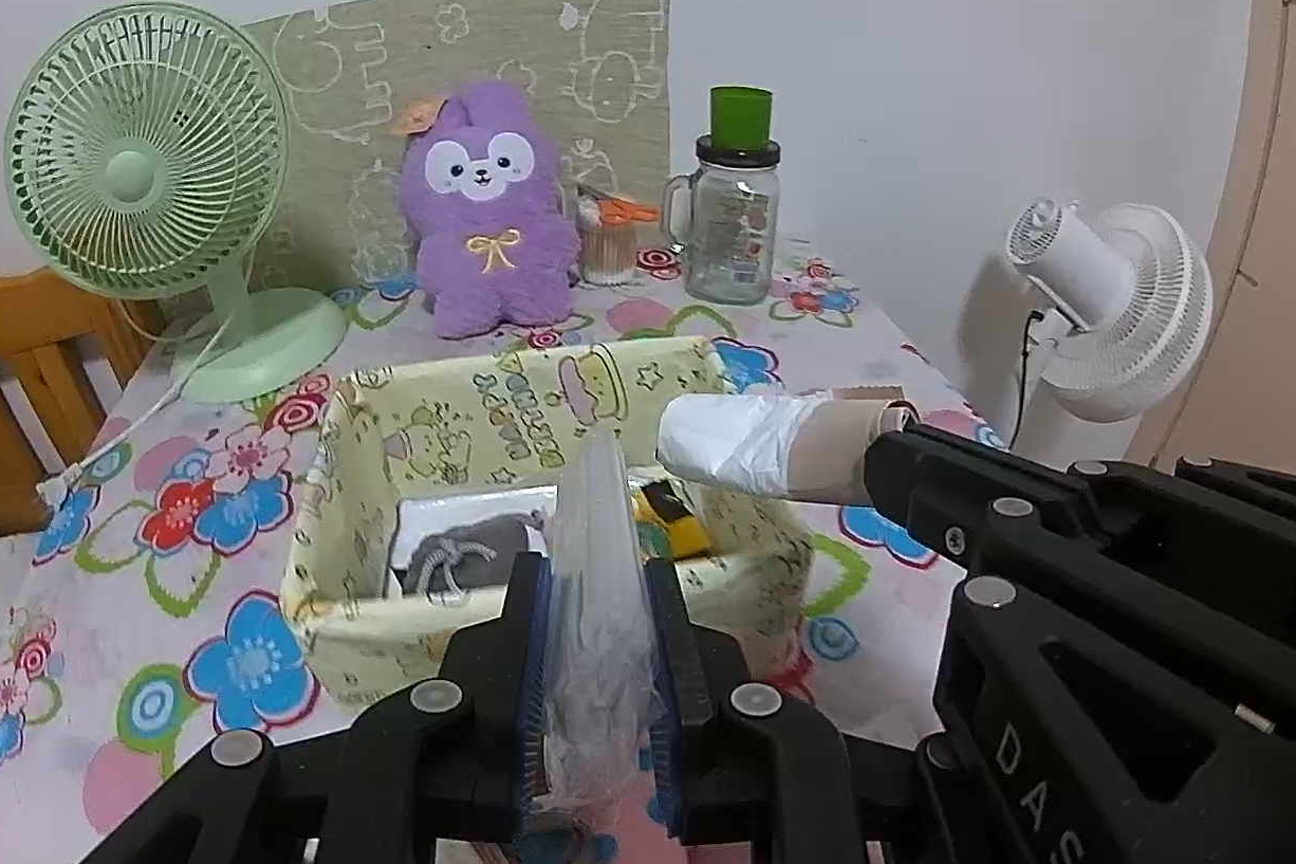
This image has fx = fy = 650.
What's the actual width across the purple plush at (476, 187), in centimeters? 12.9cm
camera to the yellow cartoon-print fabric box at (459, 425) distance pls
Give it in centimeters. 34.1cm
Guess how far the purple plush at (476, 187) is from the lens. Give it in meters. 0.502m
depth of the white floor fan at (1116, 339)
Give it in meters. 0.560m
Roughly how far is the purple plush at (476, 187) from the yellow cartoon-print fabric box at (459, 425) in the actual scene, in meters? 0.248m
